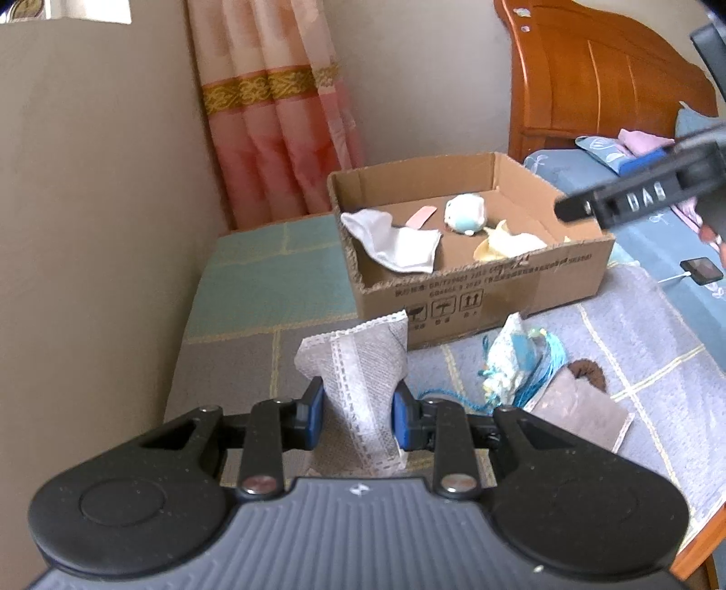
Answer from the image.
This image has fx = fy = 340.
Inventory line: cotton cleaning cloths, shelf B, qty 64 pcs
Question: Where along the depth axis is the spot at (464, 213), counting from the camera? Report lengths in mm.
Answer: 355 mm

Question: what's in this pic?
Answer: A gripper holds a piece of greyish fabric over a cloth-covered surface, with an open cardboard box and a few small soft items around it.

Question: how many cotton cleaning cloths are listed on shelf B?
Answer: 64 pcs

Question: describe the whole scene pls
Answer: A black two-jaw gripper is pinching a light grey-beige cloth above a surface covered with a checked cloth. Behind it is an open cardboard box with a few soft items inside, and more small items lie in front of the box. A pink curtain, a bed with a wooden headboard and part of another black device are in the background.

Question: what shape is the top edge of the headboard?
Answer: Curved, like an arch

